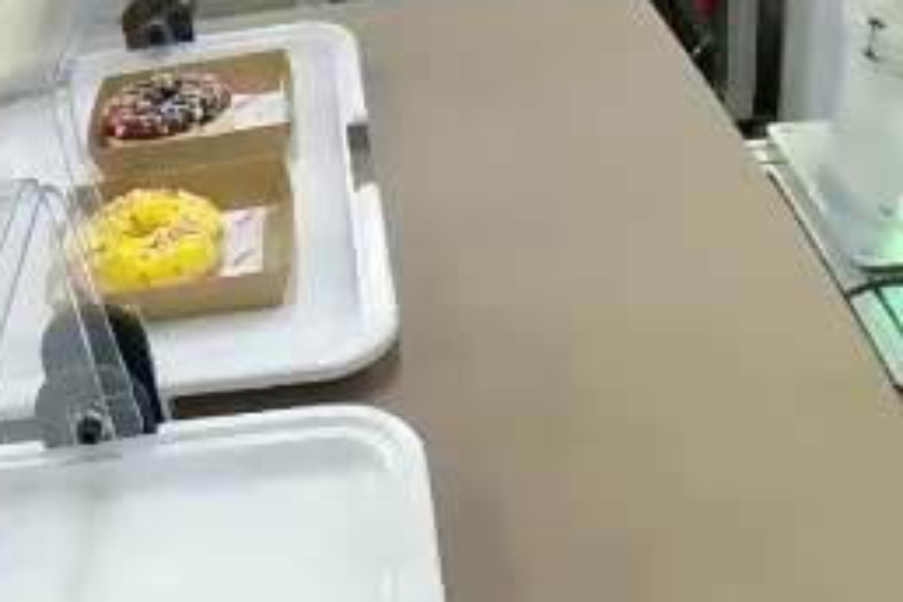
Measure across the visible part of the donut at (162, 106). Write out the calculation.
Real size ≈ 8.8 cm
Opposite edges: (107, 114), (232, 96)
Size in the image = √((232 − 107)² + (114 − 96)²) = 126 px
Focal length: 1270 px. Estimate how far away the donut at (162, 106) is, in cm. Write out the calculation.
Distance = focal length × real size ÷ size in the image = 1270 × 8.8 ÷ 126 = 88.7 cm
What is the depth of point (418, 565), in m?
0.525
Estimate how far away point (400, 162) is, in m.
0.830
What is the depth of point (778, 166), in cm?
104.5
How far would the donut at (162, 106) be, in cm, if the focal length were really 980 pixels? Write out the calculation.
Distance = focal length × real size ÷ size in the image = 980 × 8.8 ÷ 126 = 68.4 cm
